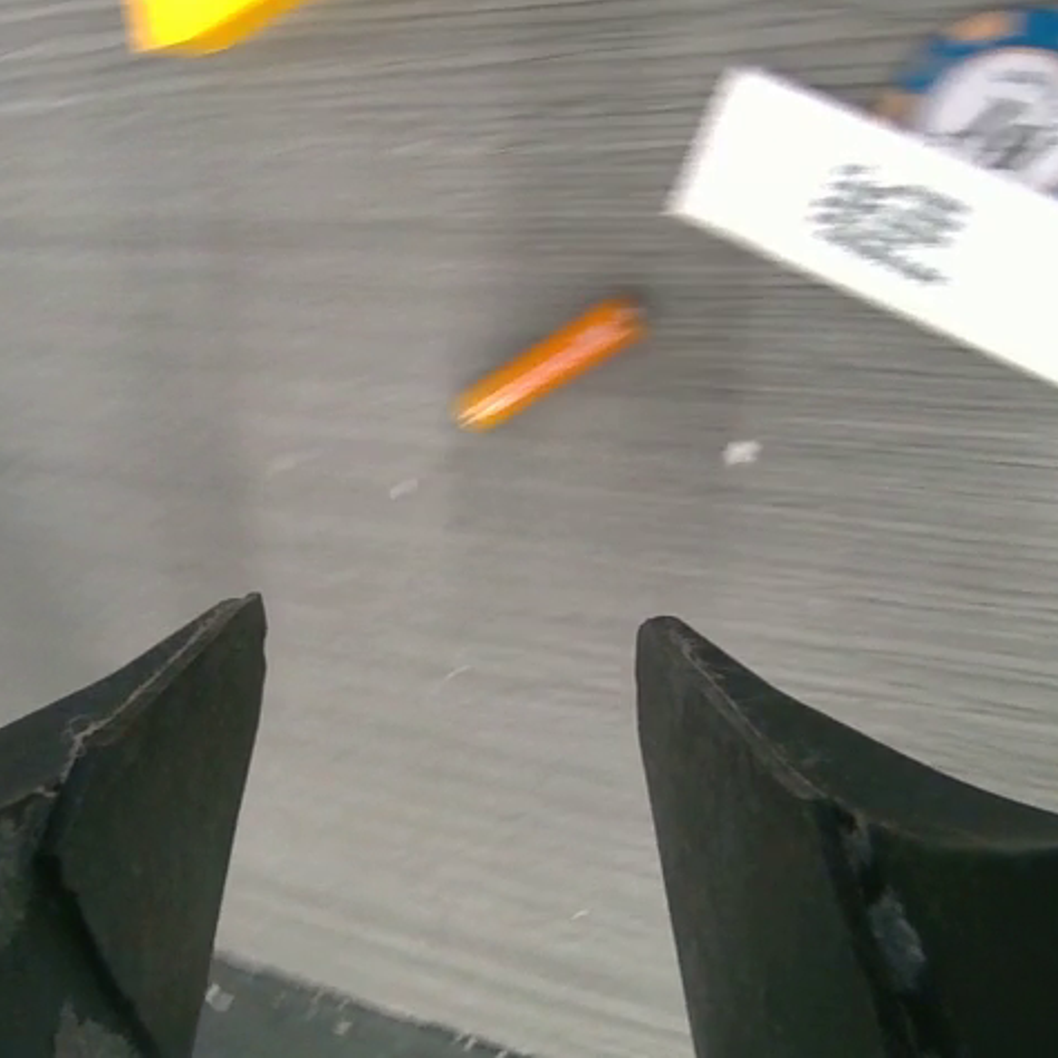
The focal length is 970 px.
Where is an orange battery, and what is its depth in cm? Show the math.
Position in the image: (608, 326)
Edges: (456, 420), (640, 307)
Size in pixels = √((640 - 456)² + (420 - 307)²) = 216 px
True size ≈ 4.7 cm
Distance = focal length × true size / size in pixels = 970 × 4.7 / 216 = 21.1 cm
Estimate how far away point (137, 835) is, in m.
0.10
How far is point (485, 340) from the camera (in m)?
0.22
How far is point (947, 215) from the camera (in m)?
0.17
